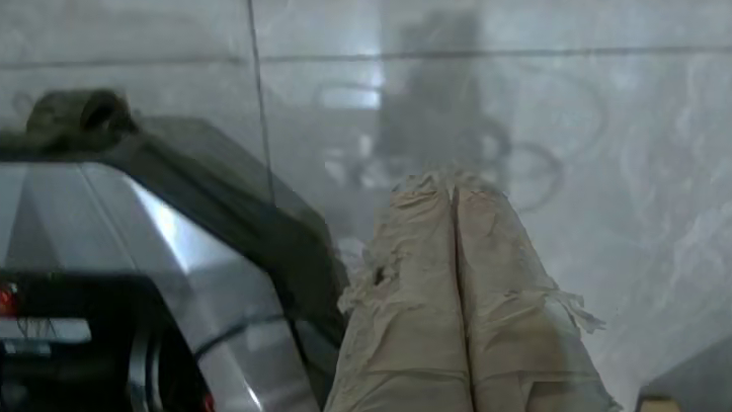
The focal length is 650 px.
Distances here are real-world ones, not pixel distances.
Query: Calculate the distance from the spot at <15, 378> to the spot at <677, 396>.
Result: 30.8 in
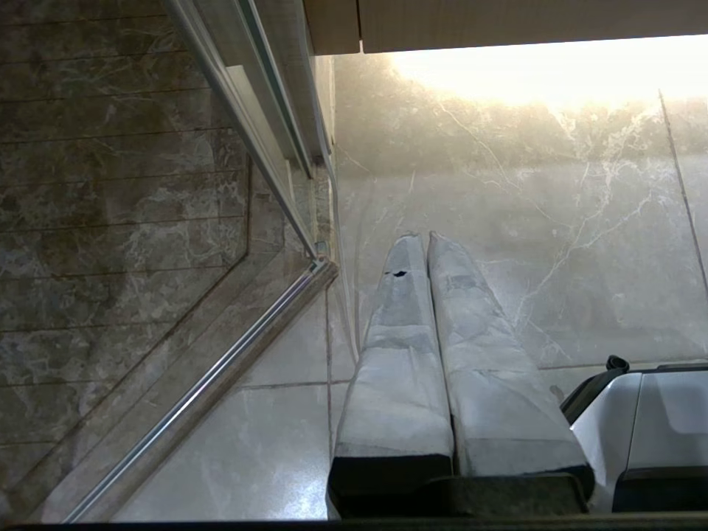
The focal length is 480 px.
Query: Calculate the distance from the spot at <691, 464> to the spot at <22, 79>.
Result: 47.1 in
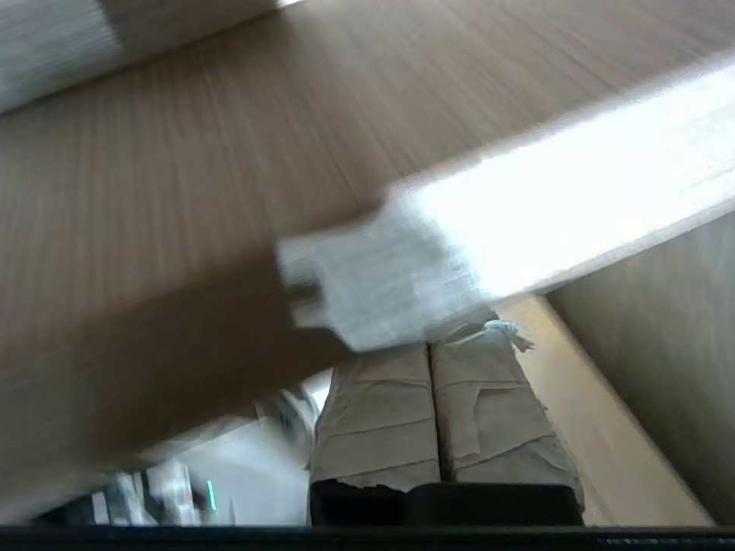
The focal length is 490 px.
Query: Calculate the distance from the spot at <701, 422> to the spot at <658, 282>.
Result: 7.2 in
